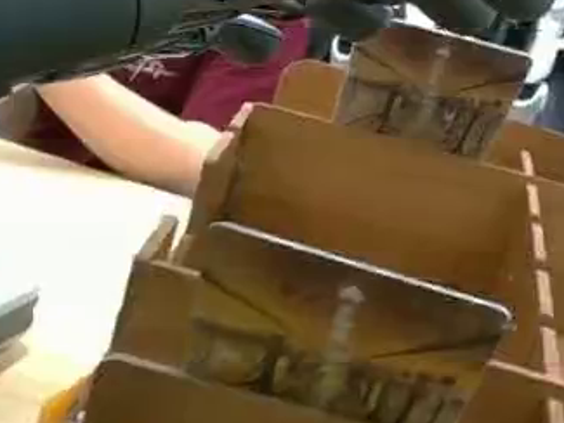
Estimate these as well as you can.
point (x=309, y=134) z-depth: 23.9 centimetres
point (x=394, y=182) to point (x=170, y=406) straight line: 12.2 centimetres
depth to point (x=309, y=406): 14.4 centimetres
